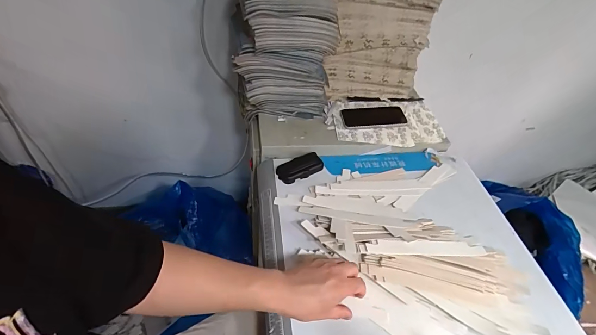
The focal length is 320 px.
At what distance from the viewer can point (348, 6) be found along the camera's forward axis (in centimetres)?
69.1

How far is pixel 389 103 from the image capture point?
0.86 metres

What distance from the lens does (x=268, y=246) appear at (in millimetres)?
603

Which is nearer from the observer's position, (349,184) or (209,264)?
(209,264)

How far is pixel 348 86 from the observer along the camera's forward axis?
845mm

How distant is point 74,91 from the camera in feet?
3.39

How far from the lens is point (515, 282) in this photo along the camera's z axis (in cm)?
55.4

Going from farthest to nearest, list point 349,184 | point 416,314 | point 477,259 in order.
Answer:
1. point 349,184
2. point 477,259
3. point 416,314

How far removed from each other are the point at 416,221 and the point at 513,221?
3.622 ft

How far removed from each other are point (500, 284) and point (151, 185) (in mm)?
1138

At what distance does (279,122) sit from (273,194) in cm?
20.0

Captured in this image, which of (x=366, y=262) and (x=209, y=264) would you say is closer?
(x=209, y=264)

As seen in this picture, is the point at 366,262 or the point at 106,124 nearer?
the point at 366,262

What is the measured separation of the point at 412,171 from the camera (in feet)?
2.45

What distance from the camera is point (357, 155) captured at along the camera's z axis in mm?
758

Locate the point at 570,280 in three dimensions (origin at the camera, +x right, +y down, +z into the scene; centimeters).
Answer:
(98.2, 40.6, 112.6)

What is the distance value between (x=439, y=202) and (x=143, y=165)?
1.02 m

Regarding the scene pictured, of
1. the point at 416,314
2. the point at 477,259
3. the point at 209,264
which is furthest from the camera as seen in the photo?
the point at 477,259

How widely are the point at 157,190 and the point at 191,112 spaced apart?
342 mm

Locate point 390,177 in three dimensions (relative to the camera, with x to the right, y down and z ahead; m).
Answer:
(0.212, 0.023, 0.721)

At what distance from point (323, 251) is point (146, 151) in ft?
2.84

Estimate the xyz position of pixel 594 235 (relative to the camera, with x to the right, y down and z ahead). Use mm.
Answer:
(1256, 287, 1325)

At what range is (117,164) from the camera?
1157 millimetres
